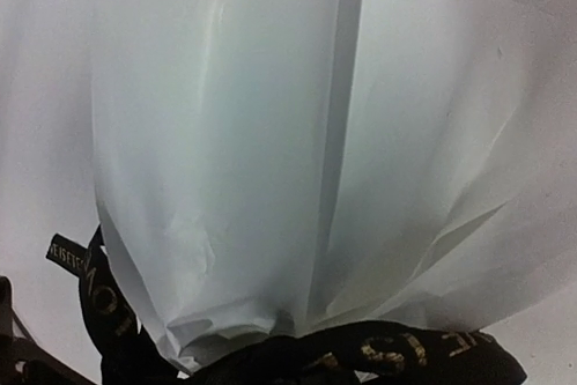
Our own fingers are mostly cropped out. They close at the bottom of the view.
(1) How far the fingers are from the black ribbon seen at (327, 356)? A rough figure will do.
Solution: ~1 centimetre
